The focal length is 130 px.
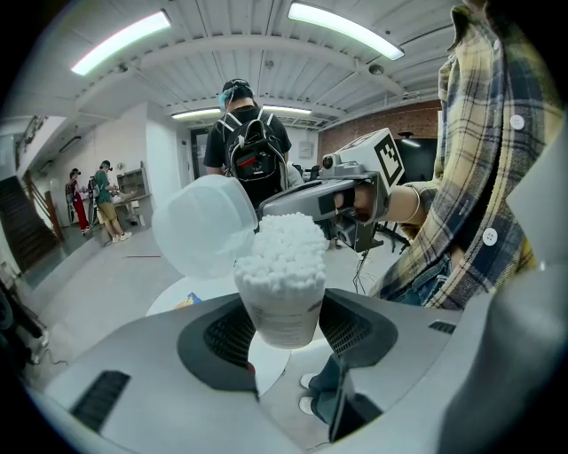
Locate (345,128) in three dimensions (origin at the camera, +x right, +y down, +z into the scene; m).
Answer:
(1.760, -2.856, 3.182)

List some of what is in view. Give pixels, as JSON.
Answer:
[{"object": "black backpack", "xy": [253, 151]}, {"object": "cotton swab container", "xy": [282, 310]}]

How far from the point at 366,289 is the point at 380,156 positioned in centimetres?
150.3

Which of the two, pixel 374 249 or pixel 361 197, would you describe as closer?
pixel 361 197

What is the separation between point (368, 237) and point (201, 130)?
5.45 meters

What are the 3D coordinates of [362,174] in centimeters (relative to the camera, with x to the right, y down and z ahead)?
(8.6, -5.8, 13.1)

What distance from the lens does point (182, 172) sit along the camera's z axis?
327.2cm

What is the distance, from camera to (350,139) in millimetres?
3087

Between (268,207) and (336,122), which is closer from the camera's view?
(268,207)

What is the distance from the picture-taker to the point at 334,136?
3.74 m

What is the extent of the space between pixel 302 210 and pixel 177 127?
4.86 meters

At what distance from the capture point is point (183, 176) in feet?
10.95

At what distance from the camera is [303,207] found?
0.13m

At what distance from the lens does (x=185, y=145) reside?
326.0cm

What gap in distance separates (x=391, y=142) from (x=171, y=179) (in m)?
4.22

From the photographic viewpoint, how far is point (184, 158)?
10.848ft

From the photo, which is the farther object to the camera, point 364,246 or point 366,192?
point 364,246

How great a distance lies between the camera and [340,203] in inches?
5.44
